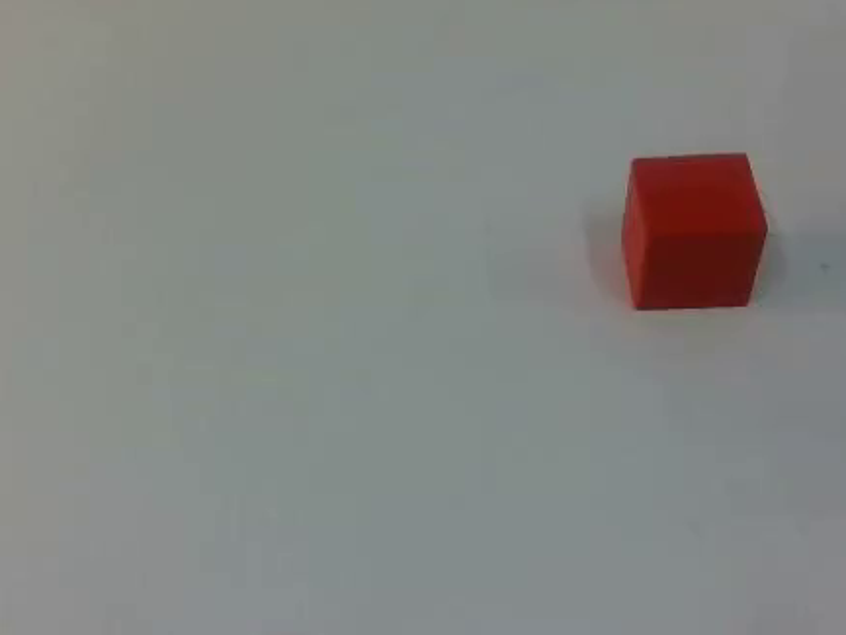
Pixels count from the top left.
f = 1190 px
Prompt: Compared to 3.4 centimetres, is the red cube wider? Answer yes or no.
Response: yes

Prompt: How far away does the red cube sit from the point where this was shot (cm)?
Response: roughly 50.0 centimetres

